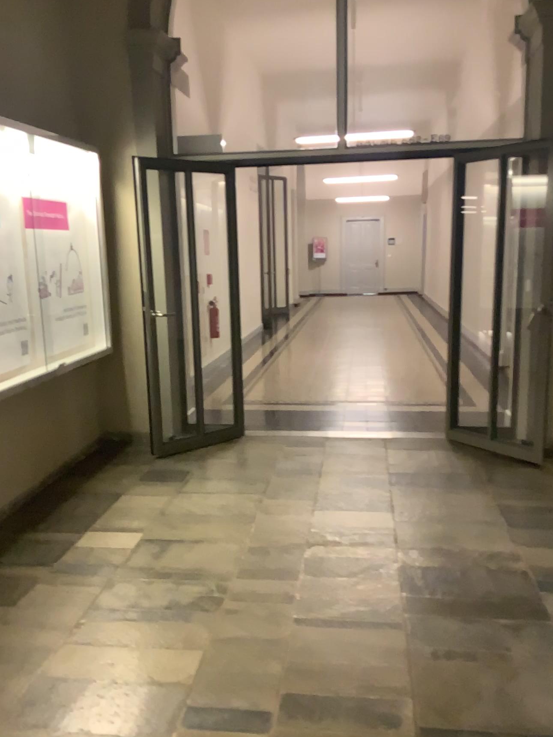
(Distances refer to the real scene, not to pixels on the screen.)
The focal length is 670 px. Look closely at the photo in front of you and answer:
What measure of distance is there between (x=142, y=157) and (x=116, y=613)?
304 centimetres

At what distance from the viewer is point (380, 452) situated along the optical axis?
490 centimetres

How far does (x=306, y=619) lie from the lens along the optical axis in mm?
2763

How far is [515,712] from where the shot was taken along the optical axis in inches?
85.4

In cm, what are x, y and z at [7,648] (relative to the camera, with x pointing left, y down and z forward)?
(105, 110, 262)

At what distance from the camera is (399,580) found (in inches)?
120

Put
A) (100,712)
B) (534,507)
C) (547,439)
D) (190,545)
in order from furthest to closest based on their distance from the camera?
(547,439), (534,507), (190,545), (100,712)

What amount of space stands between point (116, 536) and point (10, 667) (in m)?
1.15

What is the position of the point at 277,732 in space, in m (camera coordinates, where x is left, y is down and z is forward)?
(0.00, 1.15, 2.13)

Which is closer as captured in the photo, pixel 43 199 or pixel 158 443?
pixel 43 199

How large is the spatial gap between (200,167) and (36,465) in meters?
2.36

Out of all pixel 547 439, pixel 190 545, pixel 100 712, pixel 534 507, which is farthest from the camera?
pixel 547 439

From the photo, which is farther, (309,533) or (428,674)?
(309,533)

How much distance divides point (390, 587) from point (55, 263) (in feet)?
9.08

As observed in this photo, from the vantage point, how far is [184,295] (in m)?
4.99

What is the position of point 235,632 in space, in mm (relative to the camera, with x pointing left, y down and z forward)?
(163, 1058, 2690)

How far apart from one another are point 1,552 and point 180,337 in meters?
2.04

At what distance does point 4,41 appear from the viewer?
3728 mm

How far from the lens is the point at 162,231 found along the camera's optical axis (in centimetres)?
463

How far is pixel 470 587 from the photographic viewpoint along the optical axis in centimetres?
298

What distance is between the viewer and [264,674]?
7.93 ft

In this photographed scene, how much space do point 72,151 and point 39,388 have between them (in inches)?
59.8
